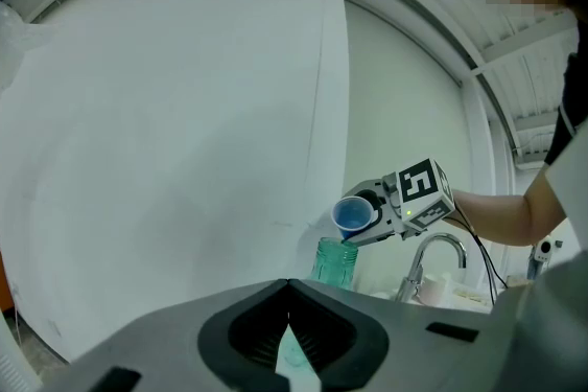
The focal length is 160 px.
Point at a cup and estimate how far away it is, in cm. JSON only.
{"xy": [351, 214], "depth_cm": 29.5}
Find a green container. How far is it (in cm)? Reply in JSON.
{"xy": [335, 260], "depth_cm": 22.4}
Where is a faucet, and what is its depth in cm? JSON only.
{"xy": [416, 272], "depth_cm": 36.0}
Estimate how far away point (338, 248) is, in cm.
23.1
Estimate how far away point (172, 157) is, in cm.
28.9
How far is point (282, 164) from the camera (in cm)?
33.8
